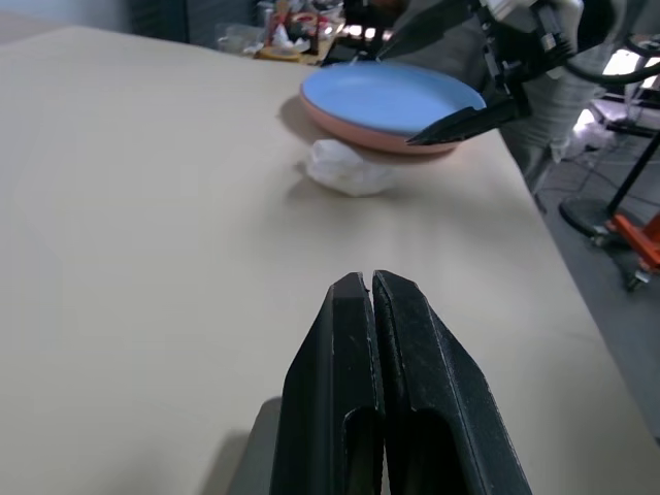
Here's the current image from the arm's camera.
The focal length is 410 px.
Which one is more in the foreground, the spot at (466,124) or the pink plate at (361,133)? spot at (466,124)
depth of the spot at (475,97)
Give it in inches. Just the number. 17.7
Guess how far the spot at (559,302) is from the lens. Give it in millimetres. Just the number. 254
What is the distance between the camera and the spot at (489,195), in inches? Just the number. 13.6
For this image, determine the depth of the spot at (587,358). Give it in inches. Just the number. 8.7
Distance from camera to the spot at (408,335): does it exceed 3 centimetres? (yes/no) yes
